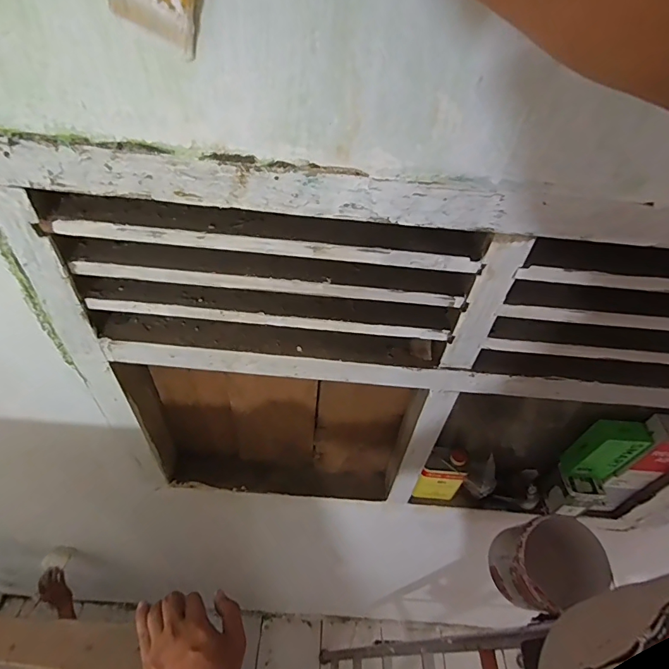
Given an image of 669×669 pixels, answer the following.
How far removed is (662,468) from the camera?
3.158 feet

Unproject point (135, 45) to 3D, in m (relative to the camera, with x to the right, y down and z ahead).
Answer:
(-0.178, -0.258, 0.378)

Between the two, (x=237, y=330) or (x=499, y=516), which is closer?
(x=237, y=330)

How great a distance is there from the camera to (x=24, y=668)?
0.459 m

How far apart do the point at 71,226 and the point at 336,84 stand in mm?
378

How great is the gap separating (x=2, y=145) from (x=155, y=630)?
55.4 centimetres

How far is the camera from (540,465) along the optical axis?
108.5cm

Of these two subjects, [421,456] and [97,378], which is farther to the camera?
[421,456]

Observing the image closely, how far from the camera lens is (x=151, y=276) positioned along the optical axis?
0.596 m

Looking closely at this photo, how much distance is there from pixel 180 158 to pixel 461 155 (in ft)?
0.977

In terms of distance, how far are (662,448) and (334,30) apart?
1.026 meters

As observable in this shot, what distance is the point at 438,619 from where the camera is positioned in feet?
7.809

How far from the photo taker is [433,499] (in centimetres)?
112.1

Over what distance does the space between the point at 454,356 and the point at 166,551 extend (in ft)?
6.477

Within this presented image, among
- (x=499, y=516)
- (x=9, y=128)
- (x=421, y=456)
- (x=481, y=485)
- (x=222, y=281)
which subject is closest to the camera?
(x=9, y=128)

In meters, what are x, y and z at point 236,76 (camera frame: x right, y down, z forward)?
(-0.091, -0.241, 0.395)

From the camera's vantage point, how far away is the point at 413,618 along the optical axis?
7.843ft

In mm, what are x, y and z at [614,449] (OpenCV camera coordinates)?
(627, 258, 945)

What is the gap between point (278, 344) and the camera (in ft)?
2.259

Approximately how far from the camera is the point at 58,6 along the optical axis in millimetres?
362

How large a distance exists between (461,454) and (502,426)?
0.395 feet

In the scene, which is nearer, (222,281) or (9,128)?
(9,128)

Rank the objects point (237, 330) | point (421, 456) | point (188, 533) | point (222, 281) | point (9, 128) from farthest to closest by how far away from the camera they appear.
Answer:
1. point (188, 533)
2. point (421, 456)
3. point (237, 330)
4. point (222, 281)
5. point (9, 128)
